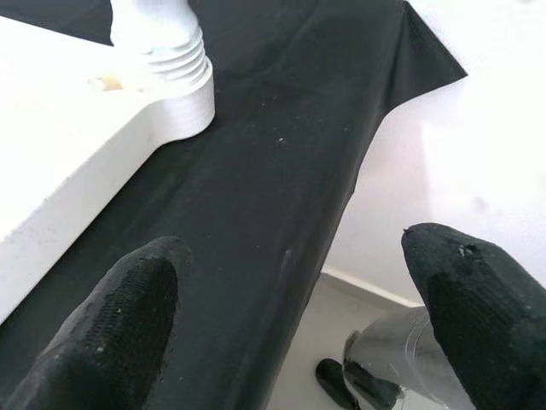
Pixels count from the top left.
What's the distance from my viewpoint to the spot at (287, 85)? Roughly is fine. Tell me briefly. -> Around 33 cm.
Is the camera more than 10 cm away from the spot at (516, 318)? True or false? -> False
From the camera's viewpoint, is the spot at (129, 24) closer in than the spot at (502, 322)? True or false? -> False
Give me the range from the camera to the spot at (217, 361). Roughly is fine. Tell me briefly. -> 18 cm from the camera.
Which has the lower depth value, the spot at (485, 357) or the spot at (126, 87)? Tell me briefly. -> Closer: the spot at (485, 357)
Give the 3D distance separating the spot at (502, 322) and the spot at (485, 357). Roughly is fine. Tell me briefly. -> 1 cm or so.
